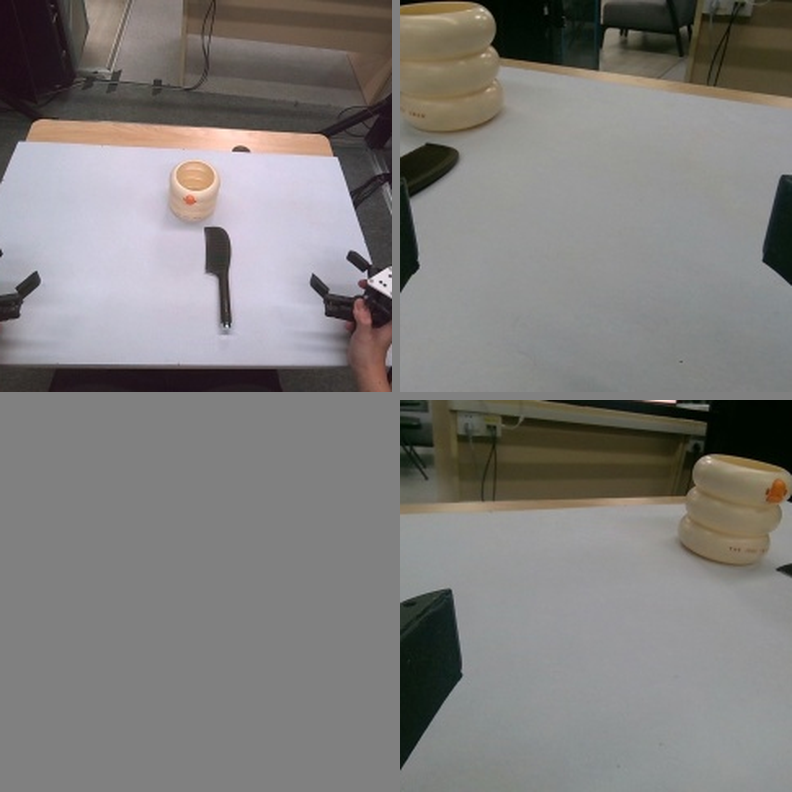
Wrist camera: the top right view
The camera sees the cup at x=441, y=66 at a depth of 286 millimeters.
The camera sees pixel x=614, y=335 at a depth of 156 millimeters.
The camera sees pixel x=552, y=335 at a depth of 155 millimeters.
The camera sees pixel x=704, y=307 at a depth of 170 millimeters.
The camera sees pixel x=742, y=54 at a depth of 1417 millimeters.
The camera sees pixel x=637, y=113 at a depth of 364 millimeters.
